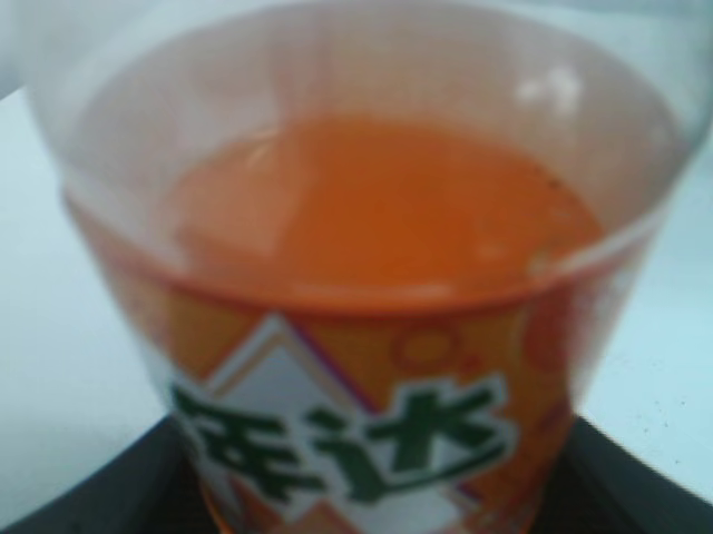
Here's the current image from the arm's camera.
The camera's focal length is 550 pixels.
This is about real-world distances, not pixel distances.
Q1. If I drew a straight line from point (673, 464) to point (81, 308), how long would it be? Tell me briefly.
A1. About 25.3 cm.

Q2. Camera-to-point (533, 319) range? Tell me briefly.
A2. Roughly 25.0 cm.

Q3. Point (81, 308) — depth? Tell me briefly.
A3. 25.5 cm, roughly.

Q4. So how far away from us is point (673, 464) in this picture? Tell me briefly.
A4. The depth is 20.0 cm.

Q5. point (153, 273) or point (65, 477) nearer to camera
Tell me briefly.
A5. That's point (65, 477).

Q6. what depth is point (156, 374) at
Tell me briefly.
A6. It's roughly 23.9 cm from the lens.

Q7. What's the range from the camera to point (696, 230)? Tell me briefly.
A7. Its depth is about 29.8 cm.

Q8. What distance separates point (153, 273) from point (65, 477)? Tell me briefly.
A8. Estimated: 10.1 cm.

